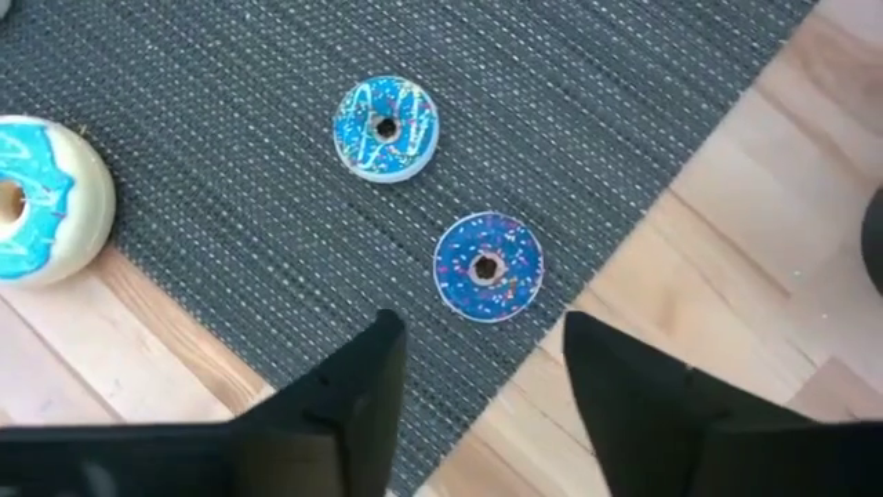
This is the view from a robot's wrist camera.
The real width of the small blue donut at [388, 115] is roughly 0.047 metres.
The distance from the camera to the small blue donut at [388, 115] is 0.202 metres.
